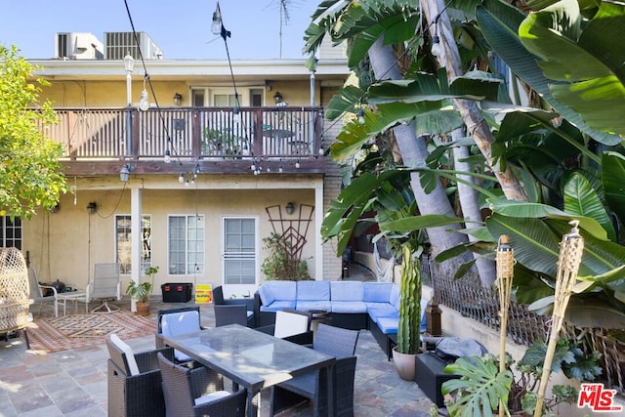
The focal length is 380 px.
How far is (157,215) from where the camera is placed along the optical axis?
1106cm

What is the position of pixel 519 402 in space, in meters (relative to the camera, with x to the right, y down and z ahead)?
(1.80, 1.70, 3.34)

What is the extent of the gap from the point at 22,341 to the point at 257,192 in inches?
243

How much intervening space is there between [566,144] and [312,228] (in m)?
8.11

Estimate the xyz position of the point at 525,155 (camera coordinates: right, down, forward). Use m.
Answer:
(1.82, -0.45, 3.26)

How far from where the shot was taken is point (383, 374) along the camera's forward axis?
5406mm

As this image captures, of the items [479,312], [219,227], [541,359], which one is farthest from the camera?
[219,227]

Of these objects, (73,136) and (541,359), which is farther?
(73,136)

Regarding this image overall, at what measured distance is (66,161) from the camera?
916 cm

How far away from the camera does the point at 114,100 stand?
10.9m

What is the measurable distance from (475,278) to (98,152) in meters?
8.61

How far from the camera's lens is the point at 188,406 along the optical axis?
124 inches

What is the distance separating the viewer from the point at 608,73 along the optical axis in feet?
6.06

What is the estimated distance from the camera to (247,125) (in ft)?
29.7

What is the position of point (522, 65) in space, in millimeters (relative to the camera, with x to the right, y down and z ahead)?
(1420, -962, 2582)

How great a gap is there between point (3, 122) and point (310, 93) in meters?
7.17

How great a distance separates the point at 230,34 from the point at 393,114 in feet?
11.7

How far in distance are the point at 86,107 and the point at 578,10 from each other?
11068 millimetres

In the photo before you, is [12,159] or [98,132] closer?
[12,159]

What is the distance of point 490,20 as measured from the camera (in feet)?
8.80

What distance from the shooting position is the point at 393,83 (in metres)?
3.02

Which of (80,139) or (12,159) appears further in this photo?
(80,139)

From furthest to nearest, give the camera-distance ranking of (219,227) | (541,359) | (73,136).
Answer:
(219,227) > (73,136) > (541,359)
